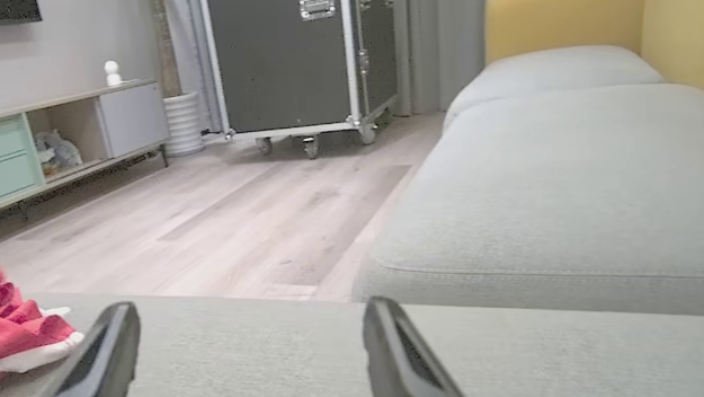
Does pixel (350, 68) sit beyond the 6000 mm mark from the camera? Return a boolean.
false
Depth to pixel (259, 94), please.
281.2 cm
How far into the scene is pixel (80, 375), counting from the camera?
8.5 cm
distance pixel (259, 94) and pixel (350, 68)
47.1 cm
